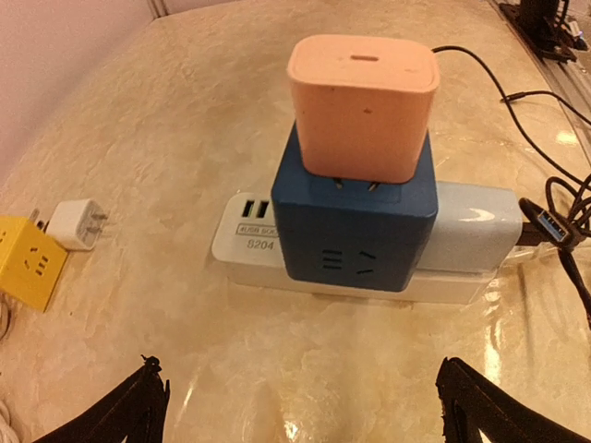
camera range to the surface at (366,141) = 9.5 cm
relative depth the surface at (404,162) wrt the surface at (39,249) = -10.5 cm
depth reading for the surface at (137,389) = 7.8 cm
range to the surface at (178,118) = 32.0 cm
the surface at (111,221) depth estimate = 25.2 cm
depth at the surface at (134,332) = 19.1 cm
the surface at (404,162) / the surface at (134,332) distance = 19.3 cm
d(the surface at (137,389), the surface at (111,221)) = 21.4 cm
